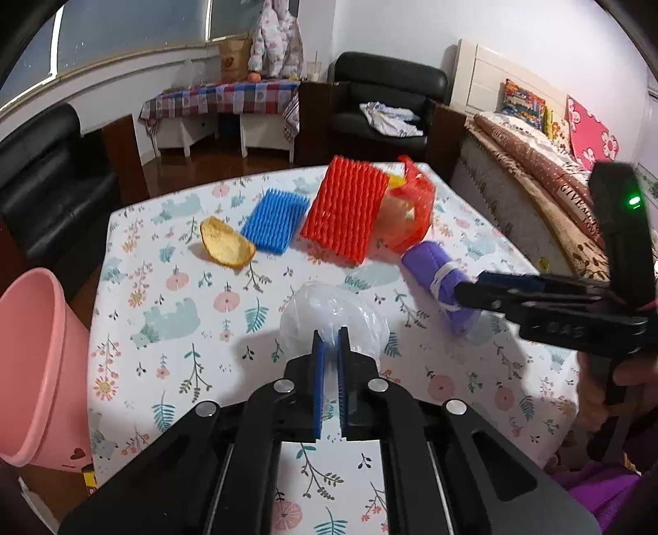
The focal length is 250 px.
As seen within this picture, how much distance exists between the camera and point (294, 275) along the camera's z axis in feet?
0.745

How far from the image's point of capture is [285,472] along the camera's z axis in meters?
0.115

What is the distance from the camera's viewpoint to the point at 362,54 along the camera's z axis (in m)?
1.320

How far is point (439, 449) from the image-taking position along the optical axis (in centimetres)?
5.7

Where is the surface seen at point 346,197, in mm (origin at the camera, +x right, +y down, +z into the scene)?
(15, -69, 231)

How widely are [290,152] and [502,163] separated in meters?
1.211

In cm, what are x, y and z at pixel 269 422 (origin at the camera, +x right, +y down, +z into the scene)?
(-1.7, 4.3, 6.2)

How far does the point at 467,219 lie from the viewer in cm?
32.4

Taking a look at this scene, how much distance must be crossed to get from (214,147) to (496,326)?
2131mm

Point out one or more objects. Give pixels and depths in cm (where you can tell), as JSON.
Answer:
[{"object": "clear plastic bag", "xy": [334, 319]}, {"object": "floral tablecloth", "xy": [172, 324], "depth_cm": 17.6}, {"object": "pink bin", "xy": [39, 370]}]

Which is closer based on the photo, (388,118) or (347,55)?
(388,118)

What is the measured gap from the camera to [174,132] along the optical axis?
145.4cm

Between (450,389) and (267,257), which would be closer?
(450,389)

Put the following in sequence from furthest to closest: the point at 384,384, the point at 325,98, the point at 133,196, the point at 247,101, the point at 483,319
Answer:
1. the point at 247,101
2. the point at 325,98
3. the point at 133,196
4. the point at 483,319
5. the point at 384,384

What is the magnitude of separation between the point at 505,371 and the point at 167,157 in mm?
2300

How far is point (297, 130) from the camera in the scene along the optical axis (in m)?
1.275

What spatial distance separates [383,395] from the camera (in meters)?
0.073

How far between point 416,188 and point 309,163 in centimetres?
137.5
